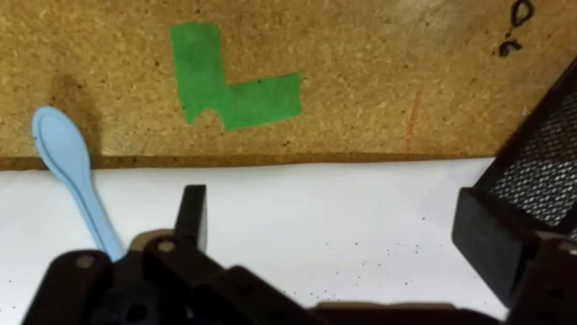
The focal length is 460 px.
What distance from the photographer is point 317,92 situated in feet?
0.750

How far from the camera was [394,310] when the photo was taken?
9.9 centimetres

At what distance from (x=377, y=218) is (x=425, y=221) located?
0.030 m

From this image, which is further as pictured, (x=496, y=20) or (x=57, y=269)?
(x=496, y=20)

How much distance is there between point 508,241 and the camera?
0.446 ft

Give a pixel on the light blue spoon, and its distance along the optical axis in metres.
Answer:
(62,145), 0.199 metres

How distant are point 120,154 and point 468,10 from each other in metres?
0.185

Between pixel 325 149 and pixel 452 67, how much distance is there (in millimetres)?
77

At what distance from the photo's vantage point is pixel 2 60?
18.6 cm

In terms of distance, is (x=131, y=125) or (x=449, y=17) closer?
(x=131, y=125)

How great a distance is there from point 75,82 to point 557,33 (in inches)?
9.58

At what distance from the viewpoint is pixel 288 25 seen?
213 millimetres

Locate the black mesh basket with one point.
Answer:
(566, 139)

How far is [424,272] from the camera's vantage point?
285mm

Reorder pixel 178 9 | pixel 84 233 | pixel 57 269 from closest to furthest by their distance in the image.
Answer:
pixel 57 269
pixel 178 9
pixel 84 233

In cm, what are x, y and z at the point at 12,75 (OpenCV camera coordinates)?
(-12.1, -3.8, 19.0)

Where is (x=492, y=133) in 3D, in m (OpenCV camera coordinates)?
(0.112, -0.016, 0.264)

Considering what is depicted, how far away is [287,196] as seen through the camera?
24.3 centimetres

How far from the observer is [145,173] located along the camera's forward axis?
0.219m
